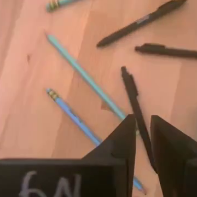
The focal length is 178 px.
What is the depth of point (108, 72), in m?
0.24
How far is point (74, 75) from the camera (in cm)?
23.3
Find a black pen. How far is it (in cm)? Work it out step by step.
Location: (133, 98)
Endpoints: (124, 66), (156, 173)
Size in the image = √((156 − 124)² + (173 − 66)²) = 112 px
Actual size ≈ 14.4 cm
Depth = focal length × actual size ÷ size in the image = 178 × 14.4 ÷ 112 = 22.9 cm
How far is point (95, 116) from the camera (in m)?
0.23
